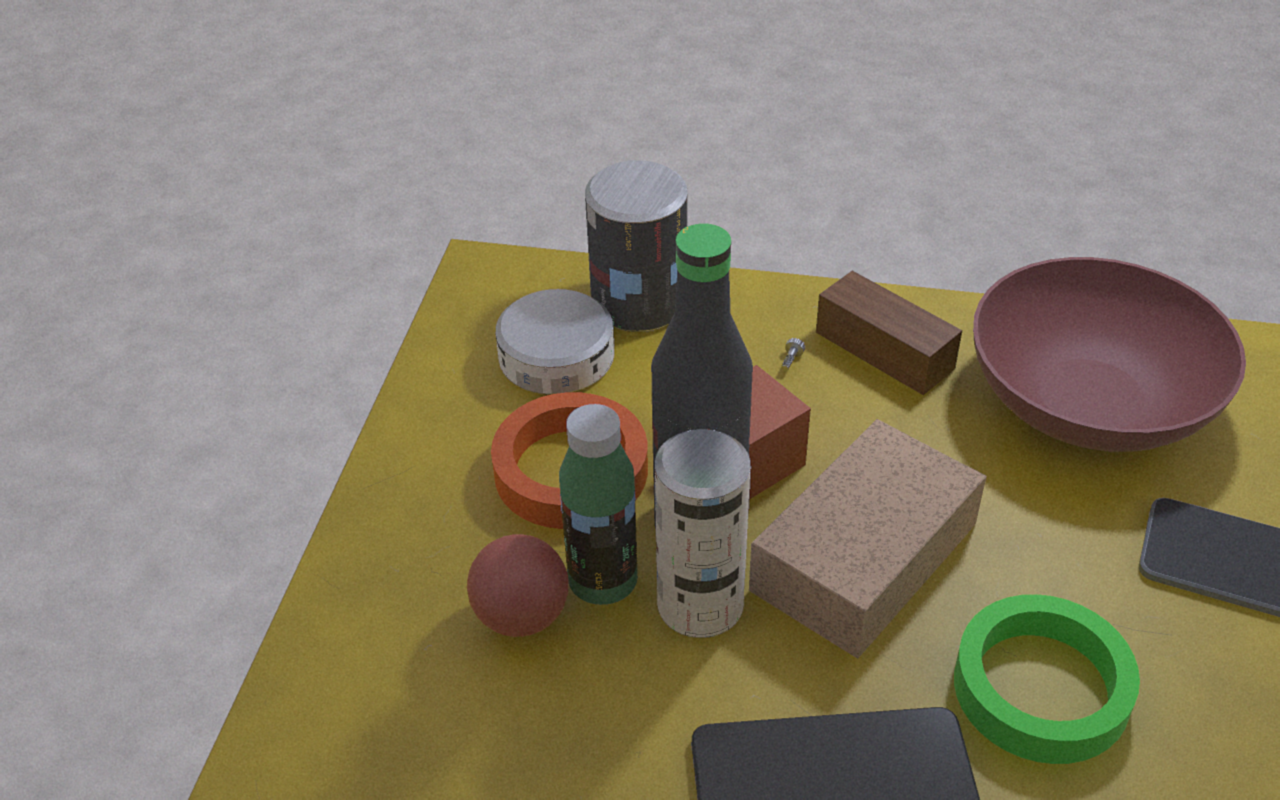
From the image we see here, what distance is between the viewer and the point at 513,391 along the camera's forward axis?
1.012m

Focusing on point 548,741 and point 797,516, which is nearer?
point 548,741

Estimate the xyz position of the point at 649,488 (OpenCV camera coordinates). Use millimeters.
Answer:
(6, 60, 941)

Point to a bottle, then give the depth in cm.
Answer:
(598,508), 80.9 cm

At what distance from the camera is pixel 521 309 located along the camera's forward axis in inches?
40.31

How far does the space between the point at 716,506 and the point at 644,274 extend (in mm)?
292

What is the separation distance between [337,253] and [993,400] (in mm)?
1769

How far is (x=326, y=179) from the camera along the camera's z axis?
107.00 inches

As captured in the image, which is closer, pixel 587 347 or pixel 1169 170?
pixel 587 347

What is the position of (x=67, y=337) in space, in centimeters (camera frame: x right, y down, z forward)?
(-98.1, -10.7, 239.6)

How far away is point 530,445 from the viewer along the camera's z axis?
3.188 ft

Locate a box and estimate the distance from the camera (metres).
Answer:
[865,536], 0.846 metres

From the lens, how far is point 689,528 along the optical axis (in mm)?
778

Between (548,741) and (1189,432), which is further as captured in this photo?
(1189,432)

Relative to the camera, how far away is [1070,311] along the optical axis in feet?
3.383

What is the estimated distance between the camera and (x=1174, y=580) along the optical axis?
86.7cm

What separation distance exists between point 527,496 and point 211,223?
6.256ft

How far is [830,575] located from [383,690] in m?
0.273

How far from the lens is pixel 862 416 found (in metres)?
0.987
